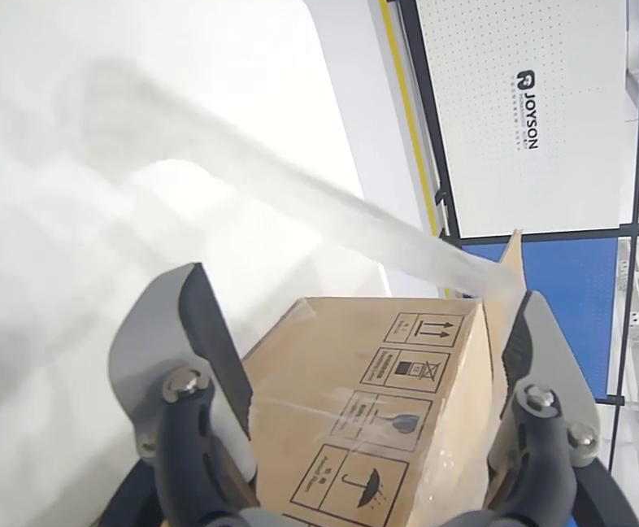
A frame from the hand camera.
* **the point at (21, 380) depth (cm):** 19
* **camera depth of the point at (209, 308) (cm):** 11
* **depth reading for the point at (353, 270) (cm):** 43
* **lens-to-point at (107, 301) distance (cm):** 22
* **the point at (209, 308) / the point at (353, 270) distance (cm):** 33
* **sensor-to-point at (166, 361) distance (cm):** 9
